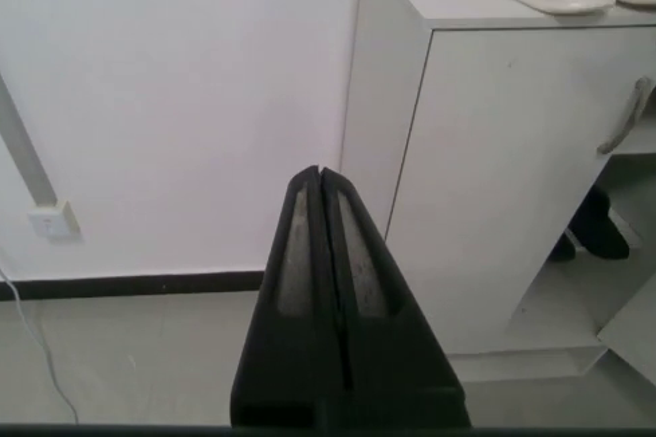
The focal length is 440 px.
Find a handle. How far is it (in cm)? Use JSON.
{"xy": [644, 83], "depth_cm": 49.7}
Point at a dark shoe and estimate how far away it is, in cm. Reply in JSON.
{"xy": [594, 229], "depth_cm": 83.8}
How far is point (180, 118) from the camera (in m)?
0.820
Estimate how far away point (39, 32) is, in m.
0.699
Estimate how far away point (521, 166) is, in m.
0.572
